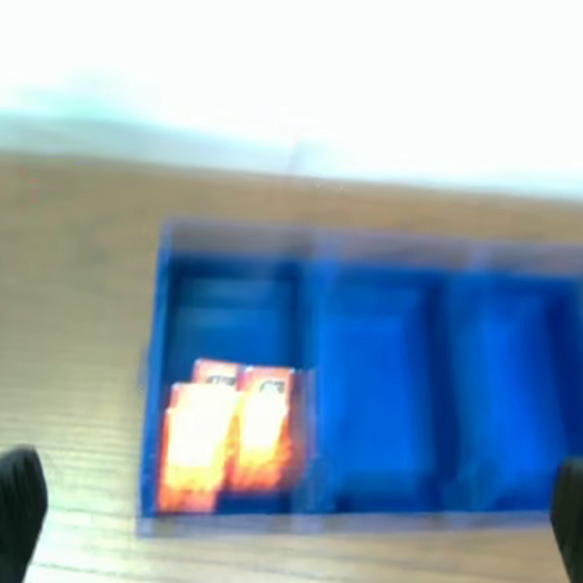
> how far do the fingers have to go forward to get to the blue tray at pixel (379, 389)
0.27 meters
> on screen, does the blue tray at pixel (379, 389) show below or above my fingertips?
above
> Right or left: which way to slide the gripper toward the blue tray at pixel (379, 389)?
right
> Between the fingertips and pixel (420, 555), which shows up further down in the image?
pixel (420, 555)
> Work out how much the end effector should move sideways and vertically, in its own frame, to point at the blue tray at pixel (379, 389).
right: 0.06 meters, down: 0.18 meters
